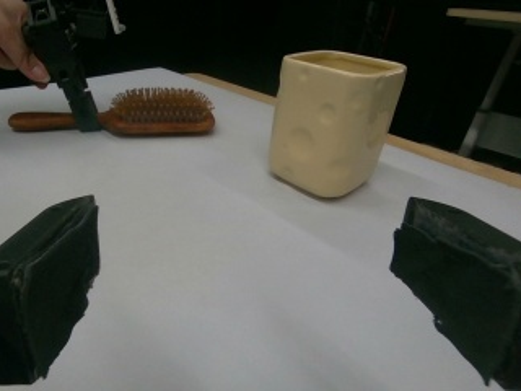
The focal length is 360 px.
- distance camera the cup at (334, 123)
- About 10.8 in.
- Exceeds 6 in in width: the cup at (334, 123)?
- No
